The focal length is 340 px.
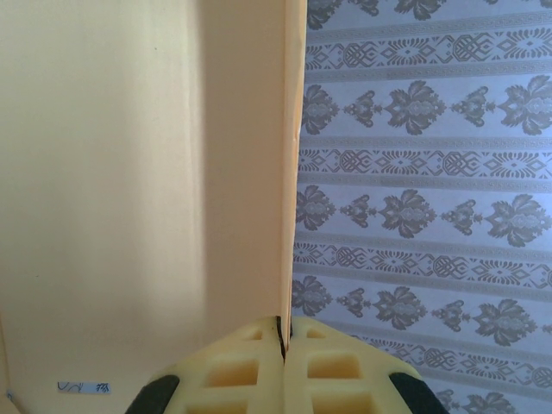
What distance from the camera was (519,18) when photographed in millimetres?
390

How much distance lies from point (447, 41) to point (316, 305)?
409 mm

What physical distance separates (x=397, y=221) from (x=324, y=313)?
184 mm

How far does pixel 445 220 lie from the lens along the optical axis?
45.2 cm

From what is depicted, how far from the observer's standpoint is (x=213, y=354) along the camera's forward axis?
71 mm

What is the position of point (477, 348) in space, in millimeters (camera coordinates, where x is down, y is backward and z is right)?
(200, -468, 280)

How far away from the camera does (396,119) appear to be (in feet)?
1.471

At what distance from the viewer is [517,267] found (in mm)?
436

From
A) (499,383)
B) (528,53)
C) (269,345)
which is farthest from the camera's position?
(499,383)

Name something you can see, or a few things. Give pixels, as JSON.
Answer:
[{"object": "upright panel", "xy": [129, 172]}]

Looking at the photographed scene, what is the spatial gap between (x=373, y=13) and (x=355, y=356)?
0.474 metres

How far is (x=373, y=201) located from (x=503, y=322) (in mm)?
239

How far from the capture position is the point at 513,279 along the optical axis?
1.440 feet

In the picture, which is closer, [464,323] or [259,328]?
[259,328]

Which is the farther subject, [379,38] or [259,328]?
[379,38]

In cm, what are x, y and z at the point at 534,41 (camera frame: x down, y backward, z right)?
(-19.3, -39.0, 29.9)

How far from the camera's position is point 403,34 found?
42.8 cm

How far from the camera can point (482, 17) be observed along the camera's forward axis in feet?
1.312
